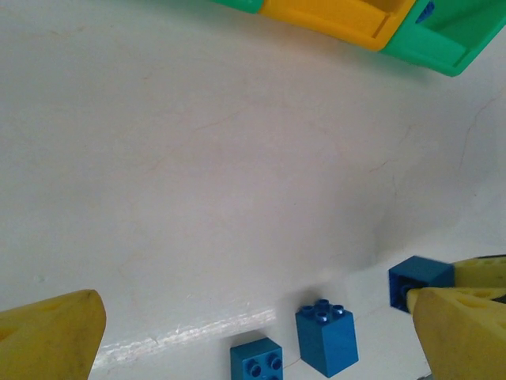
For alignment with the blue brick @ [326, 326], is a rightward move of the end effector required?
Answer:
yes
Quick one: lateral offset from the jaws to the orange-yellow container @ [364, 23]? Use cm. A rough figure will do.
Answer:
right 8 cm
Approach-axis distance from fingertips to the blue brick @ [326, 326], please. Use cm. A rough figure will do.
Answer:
9 cm
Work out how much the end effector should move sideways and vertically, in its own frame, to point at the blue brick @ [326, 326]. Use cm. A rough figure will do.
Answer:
right 5 cm and down 11 cm
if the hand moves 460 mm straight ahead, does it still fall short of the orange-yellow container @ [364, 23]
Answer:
no
